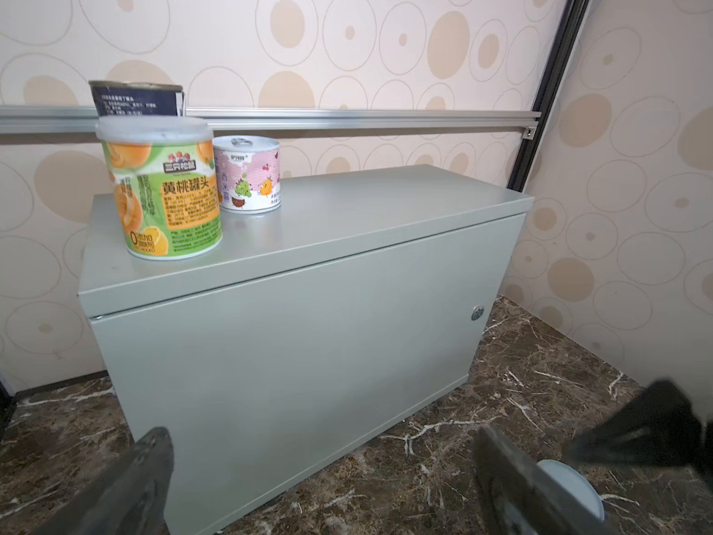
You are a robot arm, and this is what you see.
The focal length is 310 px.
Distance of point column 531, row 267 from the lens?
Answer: Approx. 0.928 m.
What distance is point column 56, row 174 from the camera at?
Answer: Approx. 0.404 m.
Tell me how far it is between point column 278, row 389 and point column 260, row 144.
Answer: Approx. 0.249 m.
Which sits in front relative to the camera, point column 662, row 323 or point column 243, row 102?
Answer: Point column 243, row 102.
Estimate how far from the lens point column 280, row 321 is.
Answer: Approx. 0.285 m.
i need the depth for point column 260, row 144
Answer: Approx. 0.327 m.
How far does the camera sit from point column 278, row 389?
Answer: Approx. 0.323 m.
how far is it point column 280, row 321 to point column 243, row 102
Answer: Approx. 0.386 m.
